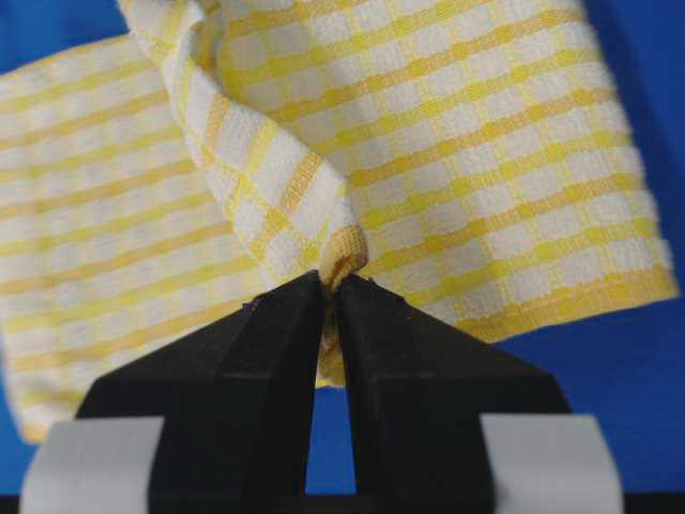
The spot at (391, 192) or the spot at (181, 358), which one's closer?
spot at (181, 358)

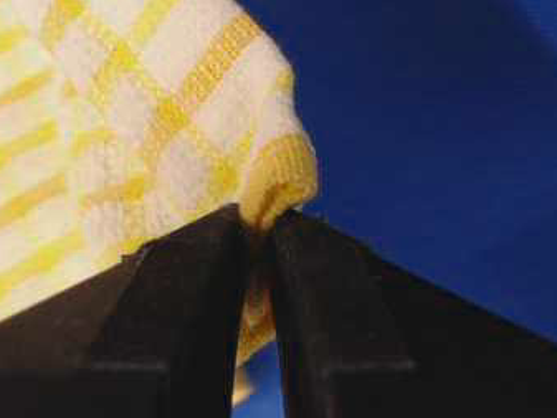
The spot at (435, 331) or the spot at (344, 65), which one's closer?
spot at (435, 331)

